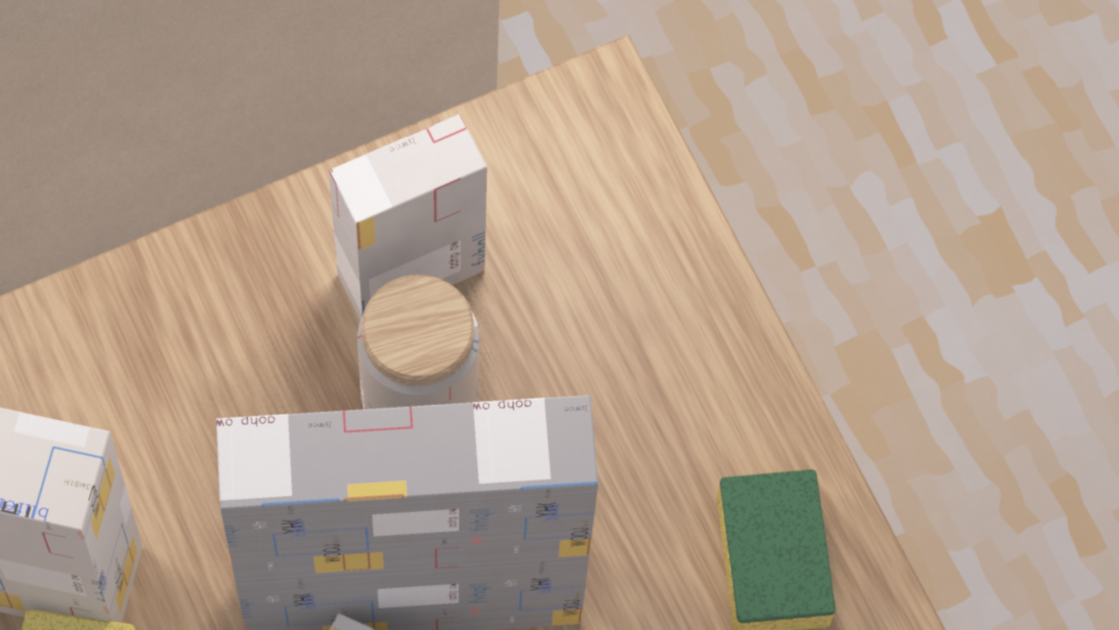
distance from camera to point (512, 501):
1.8 m
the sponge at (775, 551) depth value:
2.1 m
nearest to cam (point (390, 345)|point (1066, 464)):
point (390, 345)
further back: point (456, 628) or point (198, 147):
point (198, 147)
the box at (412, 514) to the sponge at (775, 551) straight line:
0.3 m
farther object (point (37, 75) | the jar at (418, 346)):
point (37, 75)
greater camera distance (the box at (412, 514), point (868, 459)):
point (868, 459)
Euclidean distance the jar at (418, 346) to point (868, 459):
0.8 m
